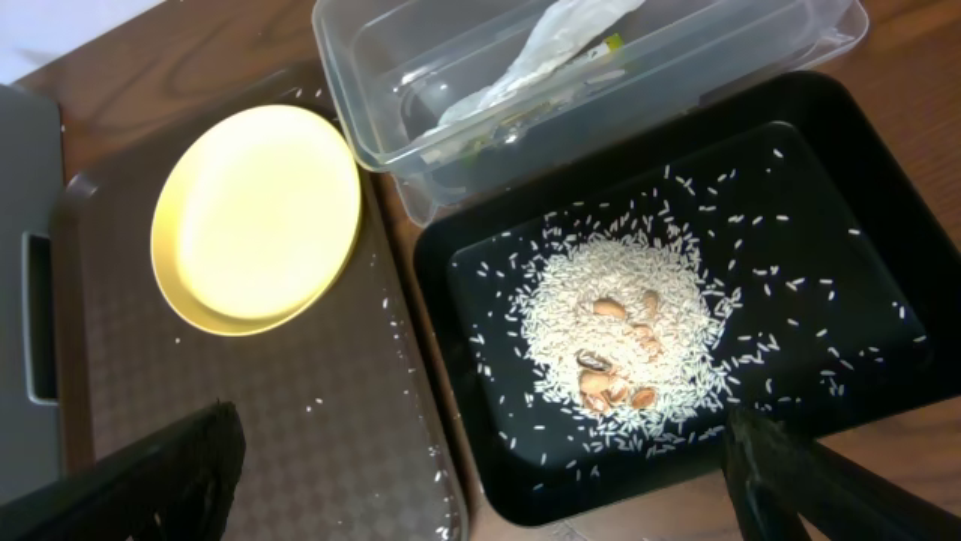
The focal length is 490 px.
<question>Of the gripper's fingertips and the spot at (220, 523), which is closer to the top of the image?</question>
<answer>the gripper's fingertips</answer>
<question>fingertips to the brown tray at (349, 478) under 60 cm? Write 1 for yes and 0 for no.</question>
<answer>1</answer>
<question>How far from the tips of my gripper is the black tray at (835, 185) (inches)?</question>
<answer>12.1 in</answer>
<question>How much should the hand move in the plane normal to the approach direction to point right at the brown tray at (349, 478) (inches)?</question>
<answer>3.4 in to the left; 7.6 in down</answer>
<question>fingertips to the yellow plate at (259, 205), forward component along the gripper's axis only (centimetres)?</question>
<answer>30.3 cm</answer>
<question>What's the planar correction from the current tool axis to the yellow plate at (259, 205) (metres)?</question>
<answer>0.177 m to the left; 0.045 m down</answer>
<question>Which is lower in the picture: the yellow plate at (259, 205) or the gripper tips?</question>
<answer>the gripper tips</answer>
